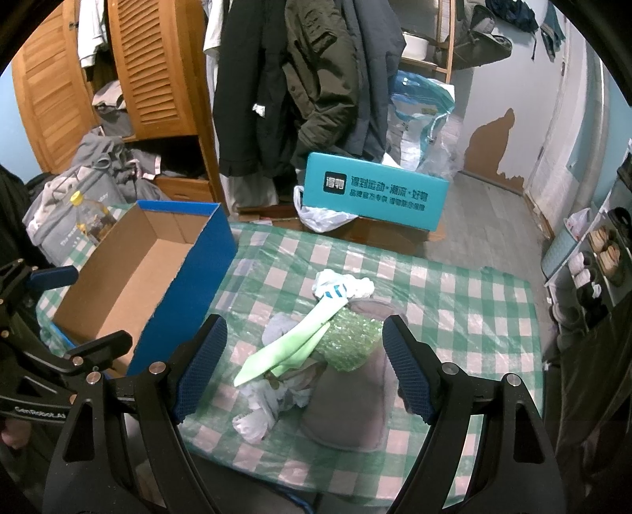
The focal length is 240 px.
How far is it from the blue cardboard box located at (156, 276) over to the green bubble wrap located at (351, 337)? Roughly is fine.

Looks like 38 cm.

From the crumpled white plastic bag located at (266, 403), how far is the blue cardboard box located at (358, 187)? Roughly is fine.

Best guess: 47 cm.

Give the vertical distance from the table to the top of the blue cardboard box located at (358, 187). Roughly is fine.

Its top is 5 cm up.

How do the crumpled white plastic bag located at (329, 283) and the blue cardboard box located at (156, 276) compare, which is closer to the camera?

The crumpled white plastic bag is closer to the camera.

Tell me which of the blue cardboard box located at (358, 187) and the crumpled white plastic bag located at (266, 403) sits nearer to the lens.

The crumpled white plastic bag, by the look of it.

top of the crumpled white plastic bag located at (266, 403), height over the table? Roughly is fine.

It reaches 5 cm.

